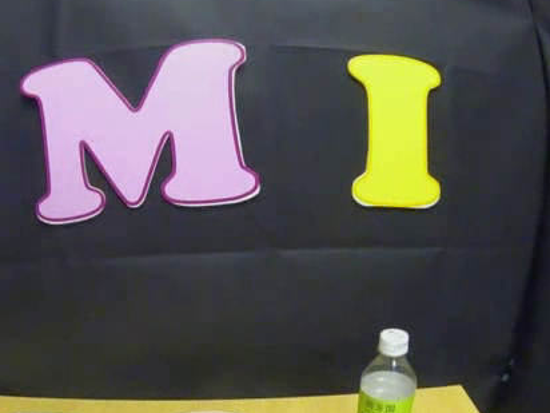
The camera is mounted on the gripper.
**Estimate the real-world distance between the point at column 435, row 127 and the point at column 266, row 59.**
It comes to 29.5 centimetres.

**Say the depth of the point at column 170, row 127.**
Estimated at 63.9 centimetres.

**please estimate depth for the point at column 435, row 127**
Its depth is about 69.6 centimetres.

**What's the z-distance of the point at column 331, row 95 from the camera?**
Somewhere near 66.8 centimetres.

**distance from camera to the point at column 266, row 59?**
Around 65.1 centimetres.

